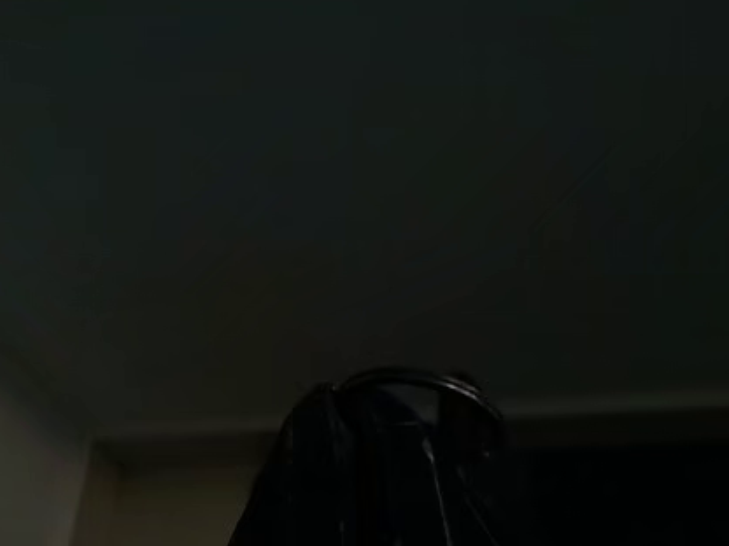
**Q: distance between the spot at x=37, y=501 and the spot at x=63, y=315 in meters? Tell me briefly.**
About 0.214 metres, straight-line.

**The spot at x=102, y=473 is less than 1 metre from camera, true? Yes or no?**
yes

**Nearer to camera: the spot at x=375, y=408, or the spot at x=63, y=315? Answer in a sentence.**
The spot at x=375, y=408 is closest.

